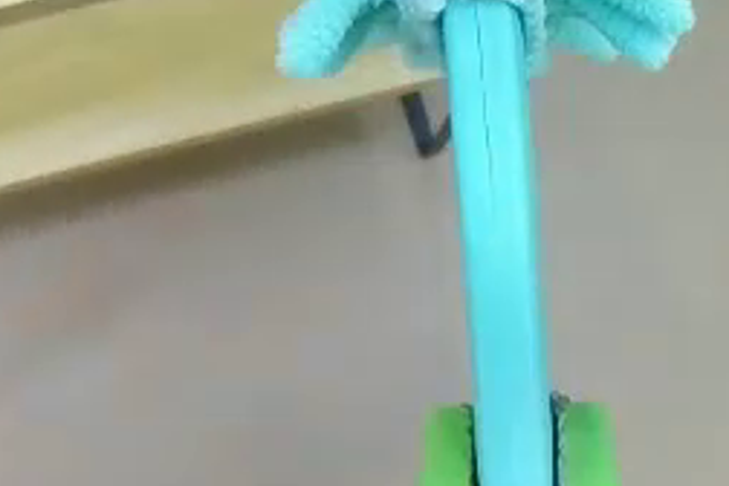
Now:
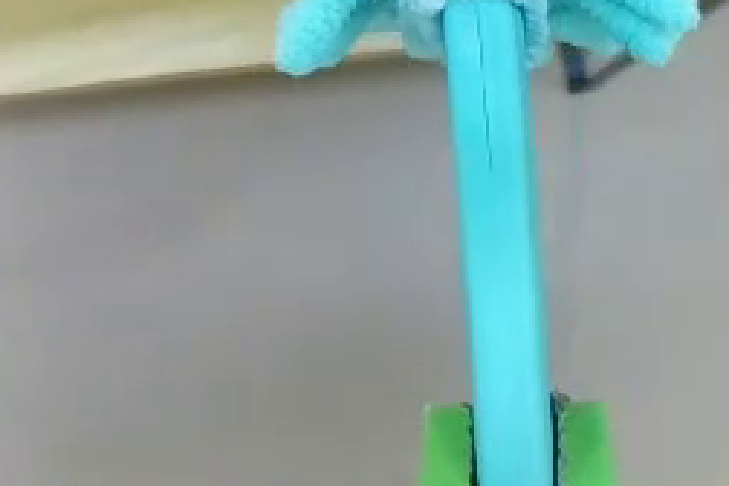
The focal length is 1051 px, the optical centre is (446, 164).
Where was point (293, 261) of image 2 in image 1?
[204, 341]
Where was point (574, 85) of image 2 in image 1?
[428, 150]
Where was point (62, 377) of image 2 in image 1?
[11, 476]
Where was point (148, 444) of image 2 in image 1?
out of view
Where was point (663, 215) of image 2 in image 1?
hidden
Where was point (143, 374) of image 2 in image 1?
[84, 463]
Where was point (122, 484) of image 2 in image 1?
out of view
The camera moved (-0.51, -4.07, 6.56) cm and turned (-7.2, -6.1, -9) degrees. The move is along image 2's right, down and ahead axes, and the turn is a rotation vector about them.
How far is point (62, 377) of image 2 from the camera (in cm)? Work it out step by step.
In image 1: (11, 476)
Lens distortion: too large to triangulate
Depth ≈ 51.4 cm
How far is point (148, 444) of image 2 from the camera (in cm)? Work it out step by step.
In image 1: out of view, so can't triangulate
Depth ≈ 51.8 cm
